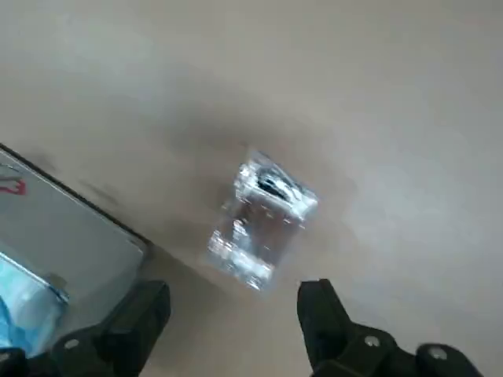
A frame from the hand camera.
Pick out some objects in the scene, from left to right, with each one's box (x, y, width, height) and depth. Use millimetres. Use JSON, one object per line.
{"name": "blue plastic package", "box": [0, 252, 66, 105], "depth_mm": 197}
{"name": "clear plastic packet", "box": [208, 151, 110, 140], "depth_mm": 279}

